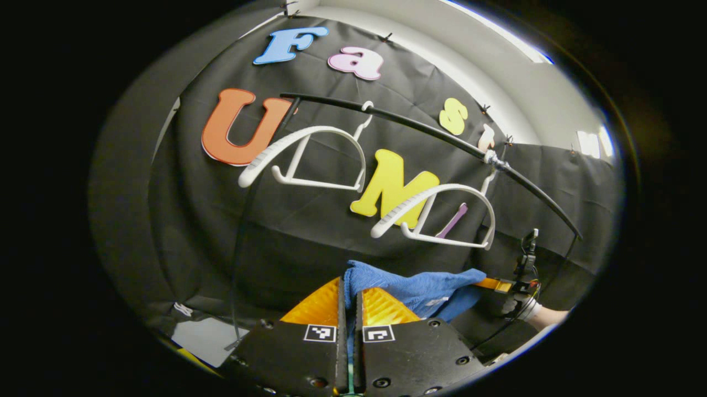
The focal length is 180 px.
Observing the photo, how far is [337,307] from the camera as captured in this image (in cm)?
9.0

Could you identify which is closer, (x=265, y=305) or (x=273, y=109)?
(x=273, y=109)

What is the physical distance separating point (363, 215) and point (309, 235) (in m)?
0.21

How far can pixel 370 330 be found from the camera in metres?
0.06

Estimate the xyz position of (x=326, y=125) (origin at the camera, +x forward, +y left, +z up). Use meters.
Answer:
(0.531, 0.087, 0.284)

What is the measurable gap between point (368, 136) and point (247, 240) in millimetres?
583

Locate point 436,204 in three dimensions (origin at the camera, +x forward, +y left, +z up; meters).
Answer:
(0.760, -0.393, -0.020)

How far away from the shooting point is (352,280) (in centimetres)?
12.4

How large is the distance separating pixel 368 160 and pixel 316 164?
0.18 m

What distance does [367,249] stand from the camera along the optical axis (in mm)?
654

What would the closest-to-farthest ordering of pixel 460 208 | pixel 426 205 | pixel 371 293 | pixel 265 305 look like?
pixel 371 293 < pixel 426 205 < pixel 265 305 < pixel 460 208

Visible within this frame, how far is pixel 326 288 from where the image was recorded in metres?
0.12

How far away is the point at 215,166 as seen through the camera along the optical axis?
1.473ft

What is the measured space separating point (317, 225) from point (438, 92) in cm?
85.5

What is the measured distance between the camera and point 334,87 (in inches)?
19.61

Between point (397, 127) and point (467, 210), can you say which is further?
point (467, 210)

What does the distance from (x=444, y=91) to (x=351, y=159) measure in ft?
2.10

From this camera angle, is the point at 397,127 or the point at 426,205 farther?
the point at 397,127

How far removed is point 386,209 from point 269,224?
1.384 feet

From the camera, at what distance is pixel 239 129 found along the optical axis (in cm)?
45.1

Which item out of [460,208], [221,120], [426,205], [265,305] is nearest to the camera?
[426,205]

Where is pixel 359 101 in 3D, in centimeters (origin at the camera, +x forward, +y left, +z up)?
(53.8, -2.6, 40.5)

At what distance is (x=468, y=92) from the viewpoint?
2.149 feet
